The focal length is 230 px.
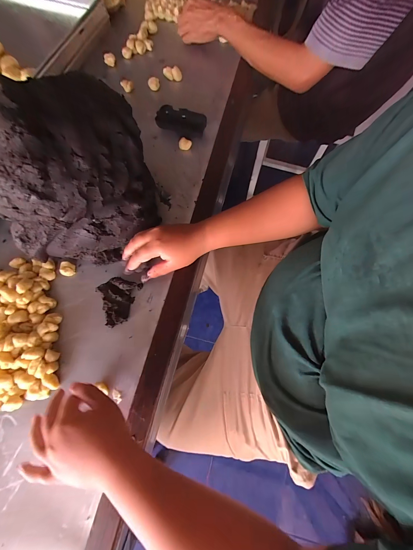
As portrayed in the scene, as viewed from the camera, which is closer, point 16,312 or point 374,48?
point 16,312

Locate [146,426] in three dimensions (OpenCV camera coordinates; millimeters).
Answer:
(-93, 238, 364)

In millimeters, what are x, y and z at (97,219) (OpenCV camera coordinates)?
(-174, -88, 371)

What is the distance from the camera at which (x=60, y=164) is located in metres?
0.286

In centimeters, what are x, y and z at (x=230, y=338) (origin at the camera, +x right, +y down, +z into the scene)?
(5.0, 13.4, 49.0)

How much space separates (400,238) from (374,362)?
0.109 metres

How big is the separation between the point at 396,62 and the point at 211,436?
914 mm

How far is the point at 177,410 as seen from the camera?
479 millimetres

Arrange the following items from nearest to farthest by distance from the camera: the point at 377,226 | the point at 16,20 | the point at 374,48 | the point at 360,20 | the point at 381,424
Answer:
the point at 381,424 → the point at 377,226 → the point at 360,20 → the point at 374,48 → the point at 16,20

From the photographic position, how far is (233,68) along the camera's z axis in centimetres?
61.9

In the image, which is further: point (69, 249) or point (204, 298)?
point (204, 298)

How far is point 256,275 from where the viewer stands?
1.642ft

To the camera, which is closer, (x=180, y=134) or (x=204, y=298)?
(x=180, y=134)

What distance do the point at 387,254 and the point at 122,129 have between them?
1.194 ft

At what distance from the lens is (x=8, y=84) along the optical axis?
26.1cm

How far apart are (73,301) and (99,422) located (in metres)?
0.219

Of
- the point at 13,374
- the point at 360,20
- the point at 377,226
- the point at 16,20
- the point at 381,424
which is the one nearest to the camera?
the point at 381,424

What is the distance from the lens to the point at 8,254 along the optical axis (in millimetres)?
450

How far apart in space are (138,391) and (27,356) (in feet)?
0.603

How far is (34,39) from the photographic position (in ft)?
2.218

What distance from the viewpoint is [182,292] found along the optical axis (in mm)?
430

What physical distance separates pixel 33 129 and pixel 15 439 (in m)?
0.445

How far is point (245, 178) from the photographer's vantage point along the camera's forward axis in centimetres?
105.5
